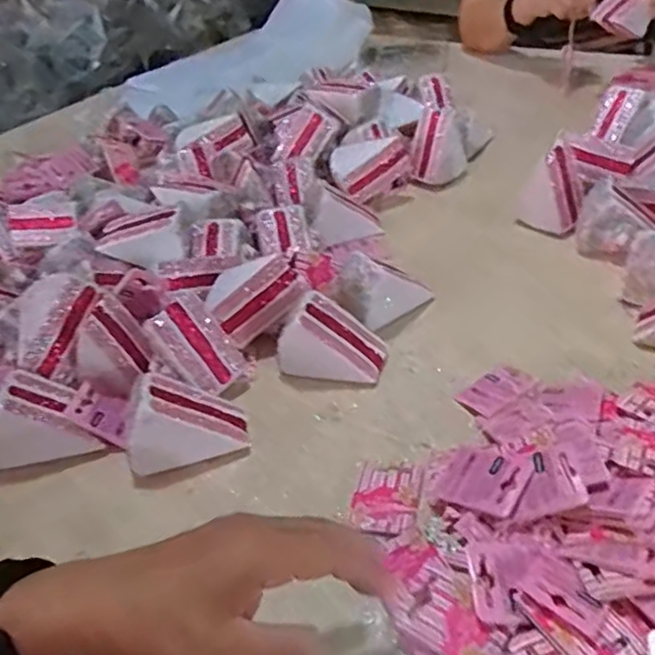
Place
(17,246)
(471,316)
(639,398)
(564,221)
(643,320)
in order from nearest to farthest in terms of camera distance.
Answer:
1. (639,398)
2. (643,320)
3. (471,316)
4. (564,221)
5. (17,246)

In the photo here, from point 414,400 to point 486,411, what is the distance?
64mm

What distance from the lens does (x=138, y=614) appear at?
284 mm

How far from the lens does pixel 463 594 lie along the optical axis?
1.272 feet

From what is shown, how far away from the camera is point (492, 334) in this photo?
0.595m

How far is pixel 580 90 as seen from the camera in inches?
40.73

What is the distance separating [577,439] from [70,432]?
1.313 ft

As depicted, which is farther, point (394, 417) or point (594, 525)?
point (394, 417)

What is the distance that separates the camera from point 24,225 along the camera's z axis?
0.795m

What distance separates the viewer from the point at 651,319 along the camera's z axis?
1.793 ft

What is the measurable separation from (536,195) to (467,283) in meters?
0.171

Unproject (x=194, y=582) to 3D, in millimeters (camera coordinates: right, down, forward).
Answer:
(-58, 111, 289)

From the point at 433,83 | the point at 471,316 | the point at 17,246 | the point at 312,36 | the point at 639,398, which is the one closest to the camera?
the point at 639,398

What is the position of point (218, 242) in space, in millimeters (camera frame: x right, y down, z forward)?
(-114, -89, 683)

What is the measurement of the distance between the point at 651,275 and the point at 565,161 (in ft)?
0.555

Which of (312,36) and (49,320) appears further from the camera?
(312,36)

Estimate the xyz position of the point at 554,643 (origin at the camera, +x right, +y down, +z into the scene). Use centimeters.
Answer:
(12.4, 17.2, 35.4)

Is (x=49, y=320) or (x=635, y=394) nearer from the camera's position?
(x=635, y=394)

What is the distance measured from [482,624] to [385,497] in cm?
11.1

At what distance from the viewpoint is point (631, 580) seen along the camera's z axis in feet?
1.203

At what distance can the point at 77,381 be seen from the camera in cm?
57.5

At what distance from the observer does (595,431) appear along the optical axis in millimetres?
451

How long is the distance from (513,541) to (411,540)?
0.220 feet
